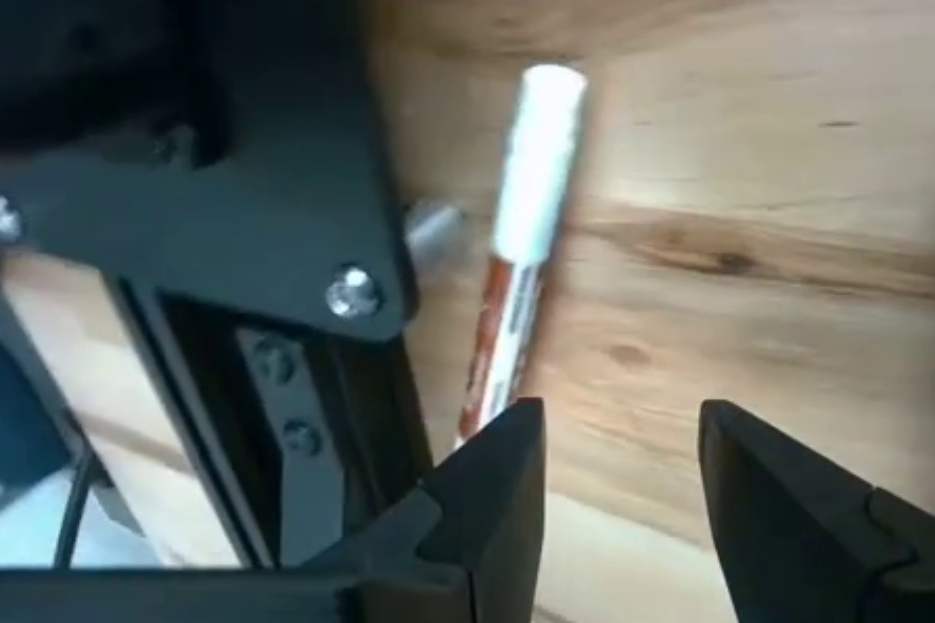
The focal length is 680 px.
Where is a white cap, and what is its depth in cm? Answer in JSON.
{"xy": [540, 143], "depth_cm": 10.3}
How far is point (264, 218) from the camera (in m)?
0.112
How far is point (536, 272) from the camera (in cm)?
11.7
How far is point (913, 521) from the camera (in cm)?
6.8
